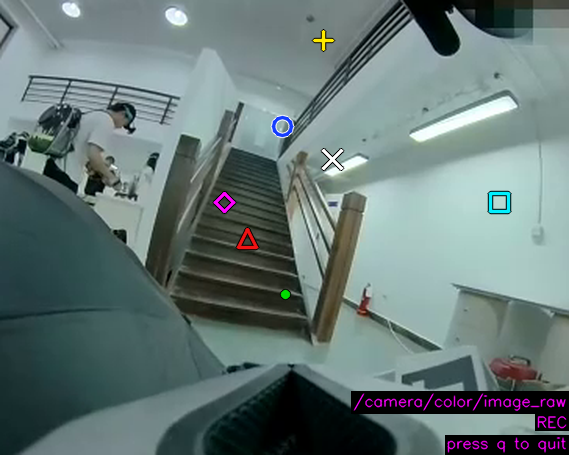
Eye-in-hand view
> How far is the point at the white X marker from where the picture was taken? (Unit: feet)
14.7 ft
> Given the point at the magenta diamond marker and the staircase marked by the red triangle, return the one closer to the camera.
the staircase marked by the red triangle
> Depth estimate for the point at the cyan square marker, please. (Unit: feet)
5.8 ft
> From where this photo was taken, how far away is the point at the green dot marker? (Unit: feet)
6.9 ft
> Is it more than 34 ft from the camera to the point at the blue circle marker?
no
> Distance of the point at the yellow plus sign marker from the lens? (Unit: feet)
15.7 ft
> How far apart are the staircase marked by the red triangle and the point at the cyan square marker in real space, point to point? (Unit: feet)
8.7 ft
